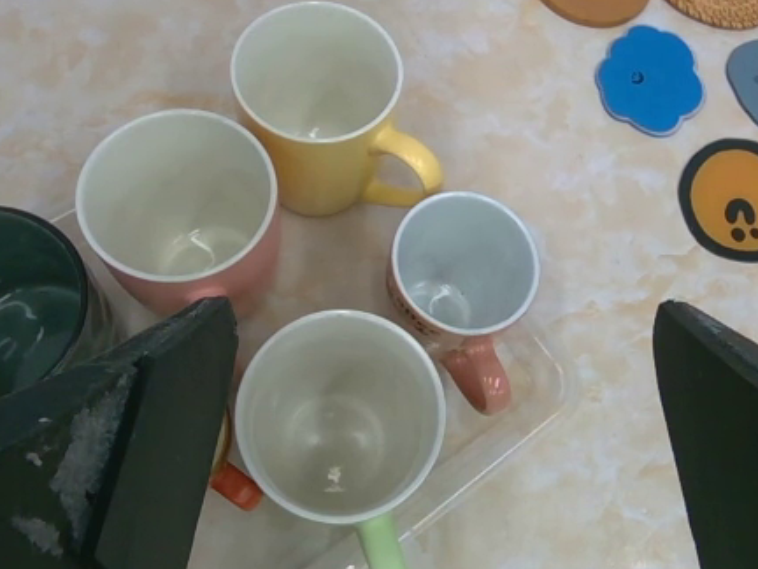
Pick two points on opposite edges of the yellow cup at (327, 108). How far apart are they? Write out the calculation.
Physical span ≈ 10.5 cm
Opposite edges: (291, 5), (360, 198)
Span in pixels = √((360 - 291)² + (198 - 5)²) = 205 px
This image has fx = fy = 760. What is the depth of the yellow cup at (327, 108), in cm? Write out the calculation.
Distance = focal length × physical span / span in pixels = 760 × 10.5 / 205 = 38.9 cm
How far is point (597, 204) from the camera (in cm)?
46.7
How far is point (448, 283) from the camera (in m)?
0.422
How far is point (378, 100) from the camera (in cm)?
39.2
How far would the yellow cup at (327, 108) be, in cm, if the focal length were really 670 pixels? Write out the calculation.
Distance = focal length × physical span / span in pixels = 670 × 10.5 / 205 = 34.3 cm
